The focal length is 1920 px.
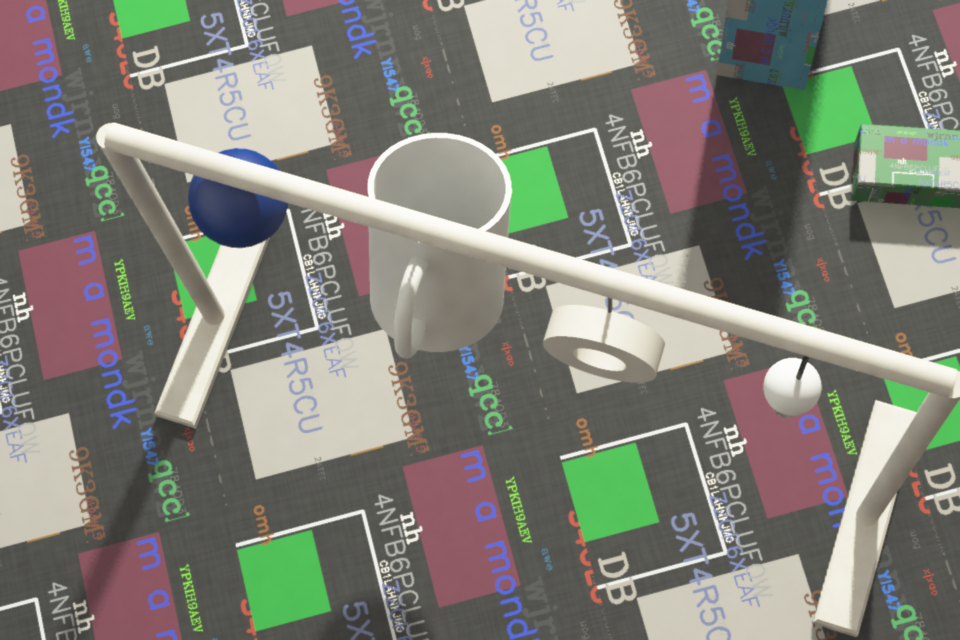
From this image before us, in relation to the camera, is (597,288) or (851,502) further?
(851,502)

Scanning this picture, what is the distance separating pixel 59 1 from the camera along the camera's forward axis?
1.463 metres

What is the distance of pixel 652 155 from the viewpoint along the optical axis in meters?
1.398

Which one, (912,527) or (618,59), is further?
(618,59)

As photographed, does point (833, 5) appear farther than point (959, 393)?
Yes

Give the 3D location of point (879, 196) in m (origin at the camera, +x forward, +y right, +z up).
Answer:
(1.365, 0.284, 0.088)

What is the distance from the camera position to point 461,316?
3.669 ft

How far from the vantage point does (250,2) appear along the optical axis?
1.454 meters

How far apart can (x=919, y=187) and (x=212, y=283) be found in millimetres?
504

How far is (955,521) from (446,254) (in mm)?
449

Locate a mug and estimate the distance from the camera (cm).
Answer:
(427, 272), 108.1 cm

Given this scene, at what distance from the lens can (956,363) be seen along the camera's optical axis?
1337mm

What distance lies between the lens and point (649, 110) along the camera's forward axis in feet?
4.623

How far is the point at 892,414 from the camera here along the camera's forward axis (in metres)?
1.316

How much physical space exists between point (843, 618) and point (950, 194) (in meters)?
0.309

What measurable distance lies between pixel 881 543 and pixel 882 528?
1.0 centimetres

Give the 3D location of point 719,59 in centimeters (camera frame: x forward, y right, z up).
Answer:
(138.9, 17.3, 18.8)

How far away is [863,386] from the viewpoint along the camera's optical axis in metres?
1.335
